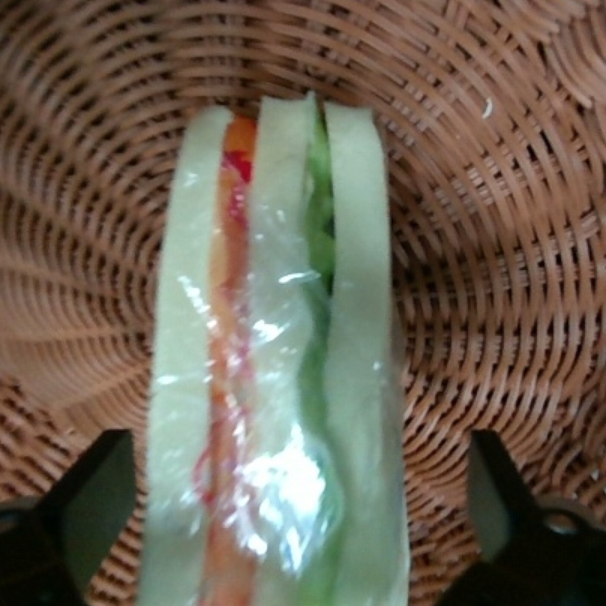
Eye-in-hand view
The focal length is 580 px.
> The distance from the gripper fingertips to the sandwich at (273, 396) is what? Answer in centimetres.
Around 6 cm, I'd say.
